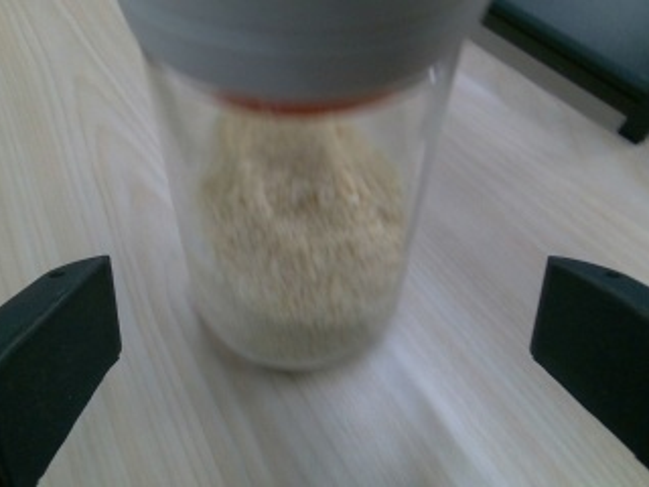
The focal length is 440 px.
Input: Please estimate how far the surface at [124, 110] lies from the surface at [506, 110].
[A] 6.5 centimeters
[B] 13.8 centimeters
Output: [B] 13.8 centimeters
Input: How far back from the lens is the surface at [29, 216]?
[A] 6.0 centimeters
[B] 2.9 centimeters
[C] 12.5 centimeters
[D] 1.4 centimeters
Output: [C] 12.5 centimeters
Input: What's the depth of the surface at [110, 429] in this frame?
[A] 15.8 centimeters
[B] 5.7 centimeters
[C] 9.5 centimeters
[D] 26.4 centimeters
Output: [C] 9.5 centimeters
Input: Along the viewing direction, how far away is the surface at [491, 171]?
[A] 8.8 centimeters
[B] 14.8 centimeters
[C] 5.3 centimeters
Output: [B] 14.8 centimeters
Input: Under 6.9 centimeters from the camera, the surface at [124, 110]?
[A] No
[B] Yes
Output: [A] No
